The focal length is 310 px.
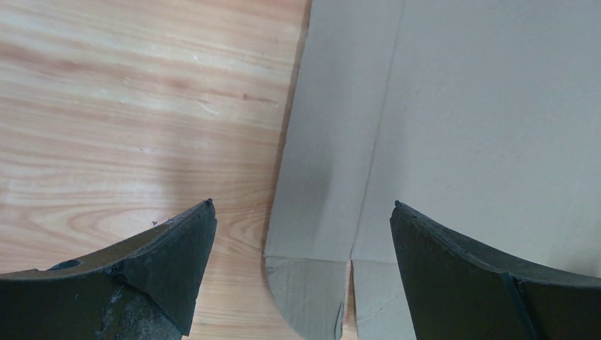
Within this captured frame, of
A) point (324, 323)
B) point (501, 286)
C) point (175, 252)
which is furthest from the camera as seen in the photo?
point (324, 323)

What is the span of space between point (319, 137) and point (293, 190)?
38 millimetres

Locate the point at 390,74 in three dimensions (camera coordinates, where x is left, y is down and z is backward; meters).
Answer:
(-0.057, -0.066, -0.205)

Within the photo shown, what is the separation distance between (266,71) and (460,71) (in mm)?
139

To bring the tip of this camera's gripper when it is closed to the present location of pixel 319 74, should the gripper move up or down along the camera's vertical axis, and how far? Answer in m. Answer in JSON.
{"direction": "up", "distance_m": 0.080}

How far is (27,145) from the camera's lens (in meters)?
0.16

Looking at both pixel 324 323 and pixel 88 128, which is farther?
pixel 324 323

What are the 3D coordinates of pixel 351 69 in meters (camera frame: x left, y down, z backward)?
(-0.030, -0.067, -0.198)

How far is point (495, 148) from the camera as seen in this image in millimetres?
230

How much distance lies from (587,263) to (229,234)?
0.30m

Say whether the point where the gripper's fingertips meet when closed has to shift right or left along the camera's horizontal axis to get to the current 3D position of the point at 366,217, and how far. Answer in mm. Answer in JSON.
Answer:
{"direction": "right", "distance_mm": 42}

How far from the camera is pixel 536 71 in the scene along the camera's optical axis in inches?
9.18

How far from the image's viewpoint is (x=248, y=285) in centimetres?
19.3

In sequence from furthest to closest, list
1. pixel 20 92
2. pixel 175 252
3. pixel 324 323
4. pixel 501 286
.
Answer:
pixel 324 323, pixel 20 92, pixel 175 252, pixel 501 286

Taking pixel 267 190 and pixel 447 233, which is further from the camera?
pixel 267 190

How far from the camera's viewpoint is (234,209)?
0.19 metres

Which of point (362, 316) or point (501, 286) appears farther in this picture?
point (362, 316)

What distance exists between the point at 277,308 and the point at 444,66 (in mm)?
201

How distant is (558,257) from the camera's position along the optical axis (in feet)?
0.83

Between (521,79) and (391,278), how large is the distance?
0.590 feet

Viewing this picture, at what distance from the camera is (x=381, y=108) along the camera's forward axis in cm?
20.5

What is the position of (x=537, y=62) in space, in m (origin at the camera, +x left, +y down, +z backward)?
(-0.178, -0.085, -0.233)

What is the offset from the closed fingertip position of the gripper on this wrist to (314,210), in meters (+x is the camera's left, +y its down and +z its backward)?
(-0.007, 0.007, -0.050)

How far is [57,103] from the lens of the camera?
16.1cm

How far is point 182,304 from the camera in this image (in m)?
0.11

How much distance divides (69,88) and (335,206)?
166 millimetres

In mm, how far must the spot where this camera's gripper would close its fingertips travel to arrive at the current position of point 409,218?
50
